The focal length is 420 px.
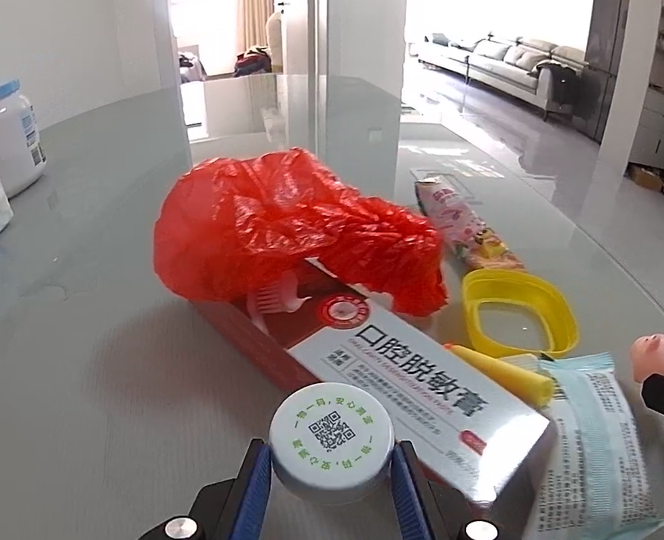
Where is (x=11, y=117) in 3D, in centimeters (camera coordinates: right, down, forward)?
(-41.9, -23.0, 40.5)

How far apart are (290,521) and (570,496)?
0.114 metres

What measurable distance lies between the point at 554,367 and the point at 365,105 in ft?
1.993

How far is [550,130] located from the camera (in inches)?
143.03

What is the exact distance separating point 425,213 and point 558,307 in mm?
139

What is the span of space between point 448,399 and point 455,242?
0.556 ft

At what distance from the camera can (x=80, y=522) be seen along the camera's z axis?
0.449ft

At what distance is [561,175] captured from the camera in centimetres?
263.4

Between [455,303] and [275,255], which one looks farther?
[455,303]

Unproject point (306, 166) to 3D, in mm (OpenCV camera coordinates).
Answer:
(-13, -54, 210)

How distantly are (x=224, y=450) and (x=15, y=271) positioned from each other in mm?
287

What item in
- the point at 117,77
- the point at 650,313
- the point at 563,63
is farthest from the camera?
the point at 563,63

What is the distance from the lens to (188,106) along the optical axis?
0.727 metres

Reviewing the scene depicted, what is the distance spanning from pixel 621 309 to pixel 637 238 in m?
2.344

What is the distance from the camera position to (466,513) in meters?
0.075

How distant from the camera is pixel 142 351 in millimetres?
224

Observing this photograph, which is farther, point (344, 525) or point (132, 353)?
point (132, 353)

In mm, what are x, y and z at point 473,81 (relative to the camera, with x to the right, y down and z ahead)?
(1906, -2689, 5110)

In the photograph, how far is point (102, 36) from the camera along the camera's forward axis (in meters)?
1.504

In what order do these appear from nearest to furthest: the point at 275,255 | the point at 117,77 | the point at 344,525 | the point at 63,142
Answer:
the point at 344,525
the point at 275,255
the point at 63,142
the point at 117,77

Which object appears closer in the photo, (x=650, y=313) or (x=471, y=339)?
(x=471, y=339)

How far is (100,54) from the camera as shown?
1.540 m

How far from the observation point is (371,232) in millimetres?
206
